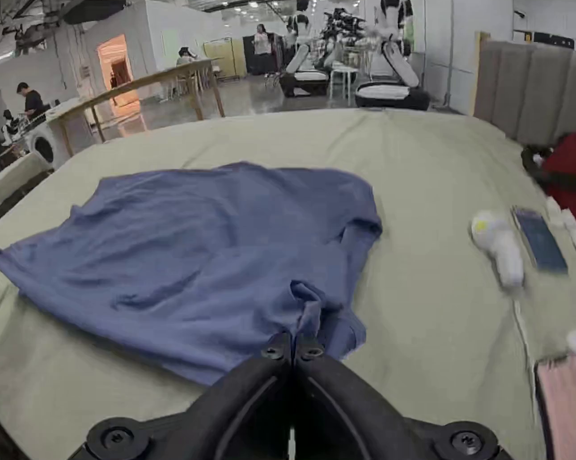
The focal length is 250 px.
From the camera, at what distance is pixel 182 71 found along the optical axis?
4.933 ft

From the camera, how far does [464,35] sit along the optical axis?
174.3 centimetres

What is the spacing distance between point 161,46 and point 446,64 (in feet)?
22.129

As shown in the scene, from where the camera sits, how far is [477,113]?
753 millimetres

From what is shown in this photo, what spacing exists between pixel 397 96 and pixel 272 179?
6.943ft

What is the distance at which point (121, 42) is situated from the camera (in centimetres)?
466.3

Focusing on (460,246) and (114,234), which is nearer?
(460,246)

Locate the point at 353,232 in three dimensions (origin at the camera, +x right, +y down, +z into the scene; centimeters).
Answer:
(8.2, 0.3, 31.4)

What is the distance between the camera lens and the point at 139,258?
0.309 metres

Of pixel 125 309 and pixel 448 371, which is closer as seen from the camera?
pixel 448 371

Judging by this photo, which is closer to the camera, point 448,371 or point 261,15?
point 448,371

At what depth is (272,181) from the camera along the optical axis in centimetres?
42.3

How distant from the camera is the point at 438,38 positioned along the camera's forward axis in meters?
2.233

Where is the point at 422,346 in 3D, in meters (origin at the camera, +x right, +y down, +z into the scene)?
(0.122, 0.107, 0.196)

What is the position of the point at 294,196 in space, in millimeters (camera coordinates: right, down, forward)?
(10, -51, 385)

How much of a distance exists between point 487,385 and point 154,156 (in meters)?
0.883

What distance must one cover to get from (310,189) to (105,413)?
0.396 meters

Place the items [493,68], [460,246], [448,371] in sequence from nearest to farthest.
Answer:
1. [448,371]
2. [460,246]
3. [493,68]

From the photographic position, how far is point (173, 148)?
0.731 meters

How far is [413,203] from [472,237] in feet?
0.357

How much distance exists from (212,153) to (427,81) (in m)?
3.651

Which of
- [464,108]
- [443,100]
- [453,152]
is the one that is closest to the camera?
[453,152]

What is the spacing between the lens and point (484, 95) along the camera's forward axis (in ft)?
2.227
